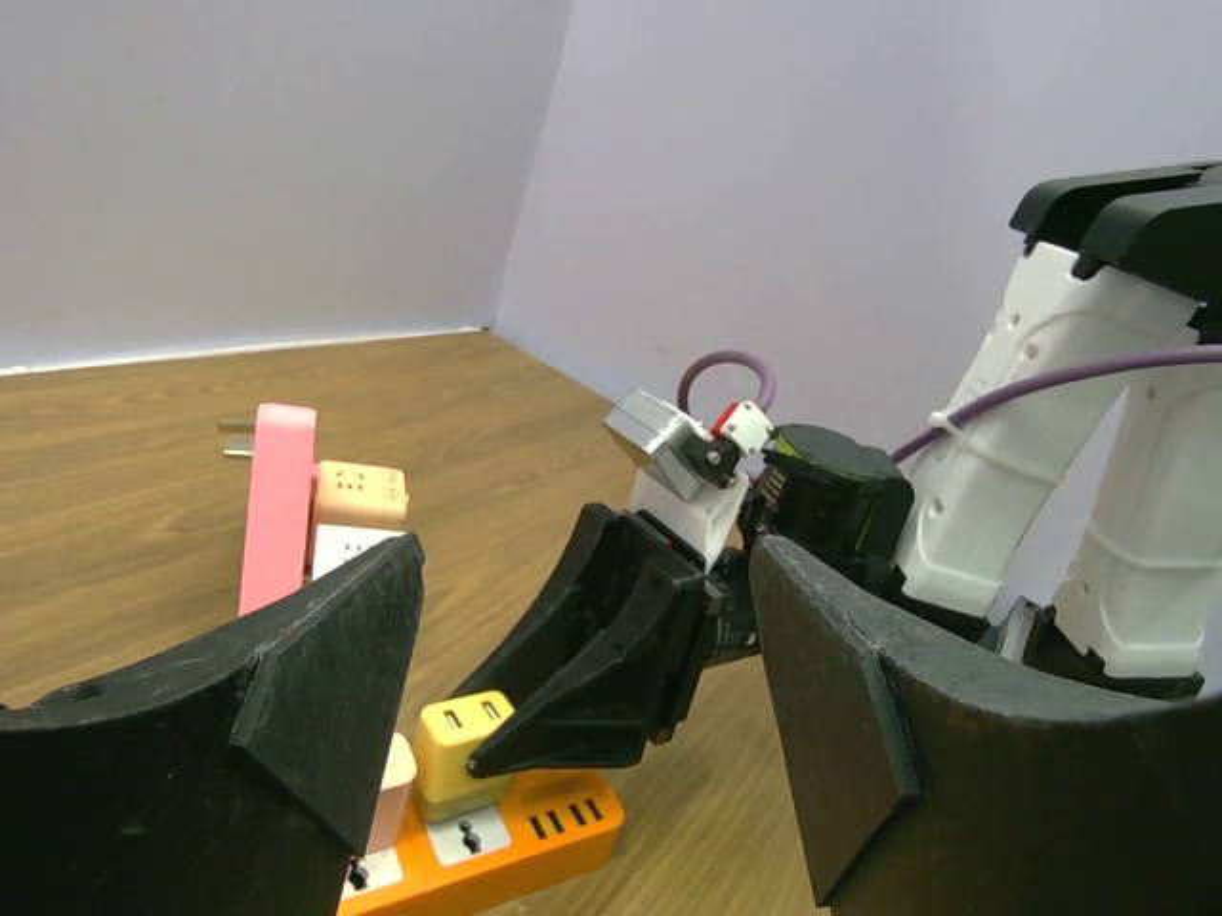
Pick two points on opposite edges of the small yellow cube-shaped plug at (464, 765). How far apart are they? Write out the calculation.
Real span ≈ 5.2 cm
Edge pixels: (462, 698), (467, 812)
Span in the image = √((467 - 462)² + (812 - 698)²) = 114 px
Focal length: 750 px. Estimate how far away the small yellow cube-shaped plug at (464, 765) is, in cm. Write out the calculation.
Distance = focal length · real span / span in the image = 750 · 5.2 / 114 = 34.2 cm
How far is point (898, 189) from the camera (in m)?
0.737
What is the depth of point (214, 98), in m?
0.614
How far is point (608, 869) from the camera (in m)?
0.367
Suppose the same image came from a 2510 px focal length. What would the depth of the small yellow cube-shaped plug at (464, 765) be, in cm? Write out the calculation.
Distance = focal length · real span / span in the image = 2510 · 5.2 / 114 = 114.5 cm
